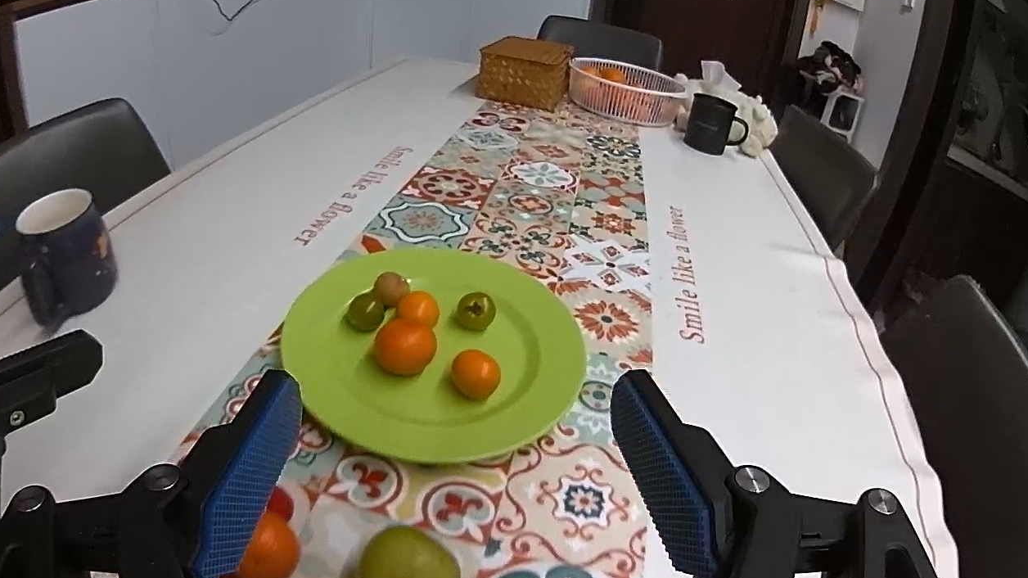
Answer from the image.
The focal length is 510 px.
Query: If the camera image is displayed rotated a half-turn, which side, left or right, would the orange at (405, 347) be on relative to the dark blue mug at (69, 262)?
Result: left
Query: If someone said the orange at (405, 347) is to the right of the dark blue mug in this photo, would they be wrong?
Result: no
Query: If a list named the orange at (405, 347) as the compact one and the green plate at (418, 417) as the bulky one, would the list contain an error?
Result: no
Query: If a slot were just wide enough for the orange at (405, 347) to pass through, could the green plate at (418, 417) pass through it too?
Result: no
